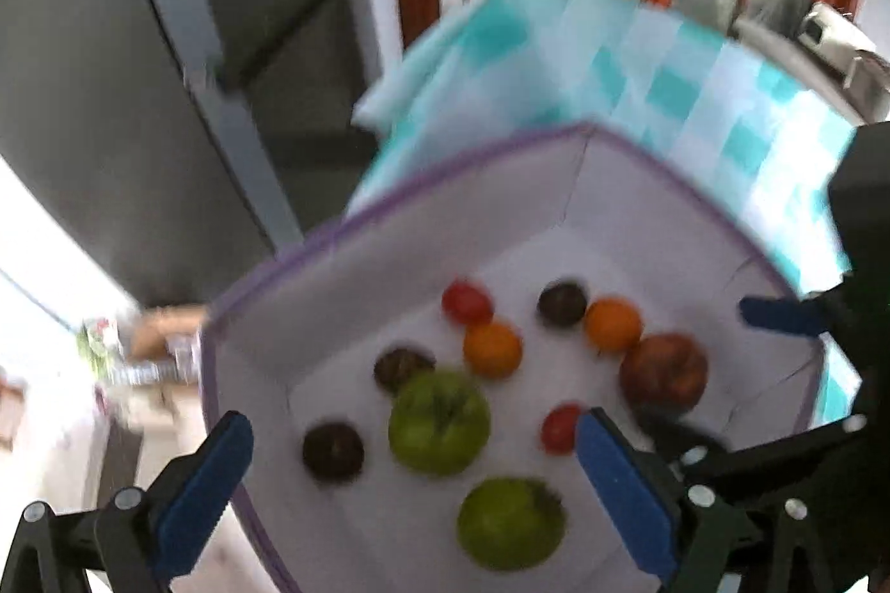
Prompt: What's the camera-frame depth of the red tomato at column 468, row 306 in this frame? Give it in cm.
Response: 28.7 cm

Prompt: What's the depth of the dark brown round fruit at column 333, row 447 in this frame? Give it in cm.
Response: 24.2 cm

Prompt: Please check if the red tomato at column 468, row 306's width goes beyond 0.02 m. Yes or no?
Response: Yes

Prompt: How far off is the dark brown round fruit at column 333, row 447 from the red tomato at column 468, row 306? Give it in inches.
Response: 5.4 in

